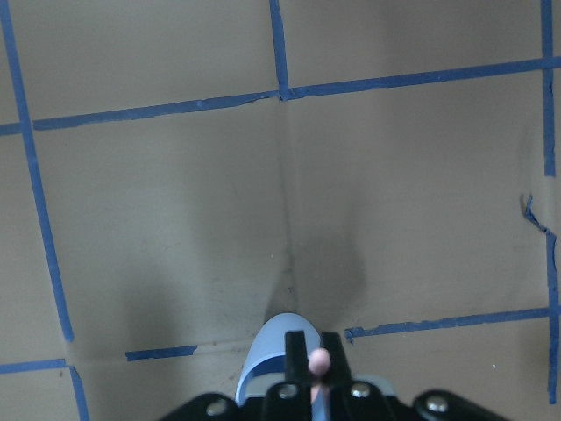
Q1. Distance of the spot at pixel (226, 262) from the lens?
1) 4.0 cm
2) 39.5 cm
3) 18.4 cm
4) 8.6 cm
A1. 2

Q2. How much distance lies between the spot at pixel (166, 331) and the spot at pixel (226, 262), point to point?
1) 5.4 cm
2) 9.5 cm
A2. 2

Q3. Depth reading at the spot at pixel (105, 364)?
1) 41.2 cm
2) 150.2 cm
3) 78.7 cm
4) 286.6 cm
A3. 1

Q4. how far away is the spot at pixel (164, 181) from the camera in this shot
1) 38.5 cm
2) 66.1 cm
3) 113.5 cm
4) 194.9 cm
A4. 1

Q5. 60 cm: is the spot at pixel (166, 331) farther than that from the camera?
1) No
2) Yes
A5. 1

